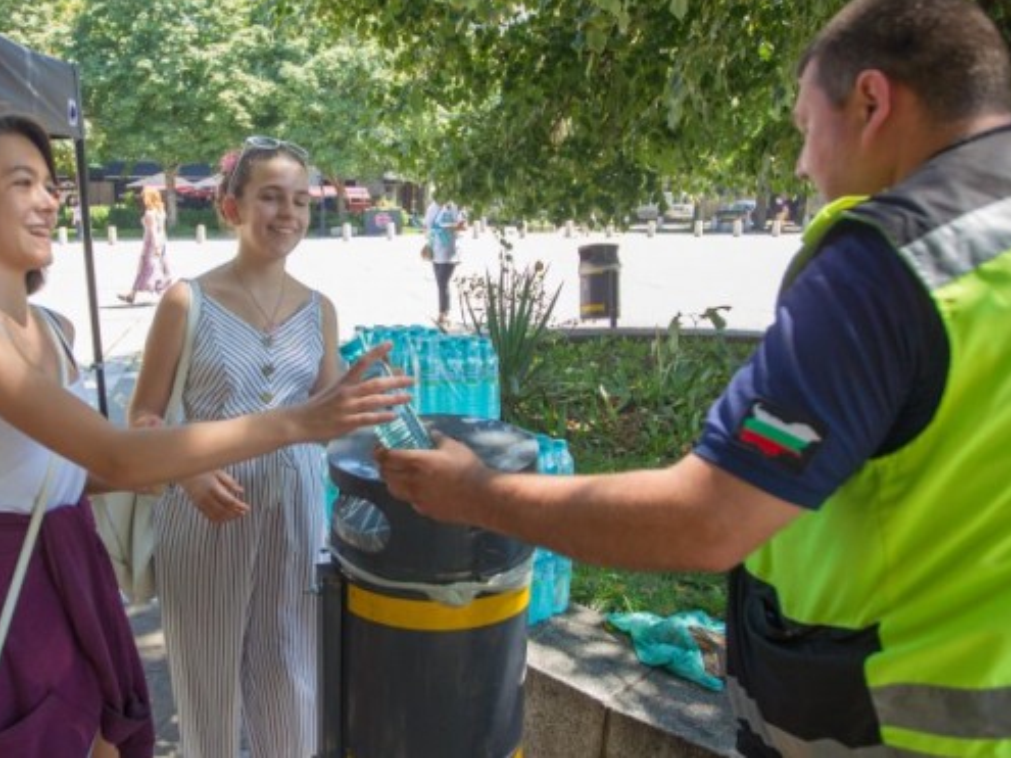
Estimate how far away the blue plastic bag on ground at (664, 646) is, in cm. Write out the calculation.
Edges: (605, 622), (724, 623)
Actual size: about 38.3 cm
Apparent size = sqrt((724 - 605)^2 + (623 - 622)^2) = 119 px
Focal length: about 900 px
Depth = focal length * actual size / apparent size = 900 * 38.3 / 119 = 289.7 cm
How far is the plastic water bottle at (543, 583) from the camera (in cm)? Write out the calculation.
Edges: (542, 549), (542, 622)
Actual size: about 24.8 cm
Apparent size = 622 - 549 = 73 px
Depth = focal length * actual size / apparent size = 900 * 24.8 / 73 = 305.8 cm
